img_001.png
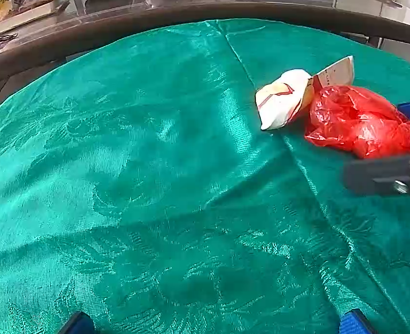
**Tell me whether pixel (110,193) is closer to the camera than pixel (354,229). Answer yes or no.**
no

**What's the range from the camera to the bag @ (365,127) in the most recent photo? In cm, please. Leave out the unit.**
15.6

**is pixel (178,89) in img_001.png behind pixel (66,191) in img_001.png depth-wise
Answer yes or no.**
yes

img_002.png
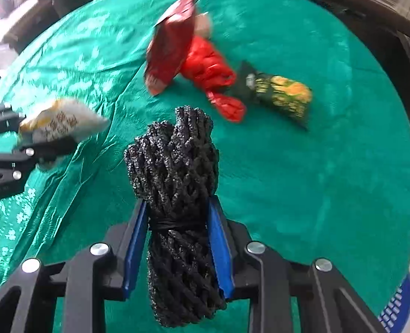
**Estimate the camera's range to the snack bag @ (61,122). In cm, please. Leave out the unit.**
17.1

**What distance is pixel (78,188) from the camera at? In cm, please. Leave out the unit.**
19.0

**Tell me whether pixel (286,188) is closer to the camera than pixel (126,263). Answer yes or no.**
no

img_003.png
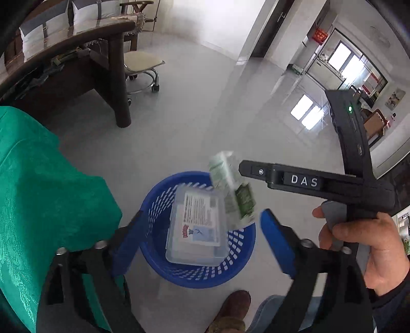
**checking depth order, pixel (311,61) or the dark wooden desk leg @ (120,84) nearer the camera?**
dark wooden desk leg @ (120,84)

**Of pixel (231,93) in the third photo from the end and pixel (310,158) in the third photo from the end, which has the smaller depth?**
pixel (310,158) in the third photo from the end

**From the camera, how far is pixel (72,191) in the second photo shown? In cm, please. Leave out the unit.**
19.0

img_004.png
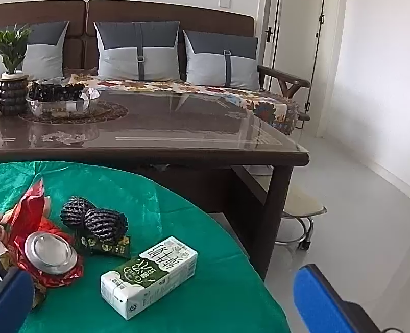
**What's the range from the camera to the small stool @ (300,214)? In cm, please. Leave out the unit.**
110.5

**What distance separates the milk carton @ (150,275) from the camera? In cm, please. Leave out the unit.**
33.7

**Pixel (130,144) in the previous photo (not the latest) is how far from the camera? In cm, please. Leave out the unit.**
60.7

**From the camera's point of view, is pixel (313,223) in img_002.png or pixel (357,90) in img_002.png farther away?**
pixel (357,90) in img_002.png

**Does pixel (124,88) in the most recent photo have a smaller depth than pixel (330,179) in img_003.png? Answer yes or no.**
no

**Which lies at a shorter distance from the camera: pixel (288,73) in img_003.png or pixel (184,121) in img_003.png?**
pixel (184,121) in img_003.png

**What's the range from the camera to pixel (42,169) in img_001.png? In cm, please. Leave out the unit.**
17.5

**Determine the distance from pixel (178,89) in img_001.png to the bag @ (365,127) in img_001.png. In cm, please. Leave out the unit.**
14.3

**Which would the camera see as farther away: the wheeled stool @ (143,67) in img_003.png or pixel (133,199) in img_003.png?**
wheeled stool @ (143,67) in img_003.png

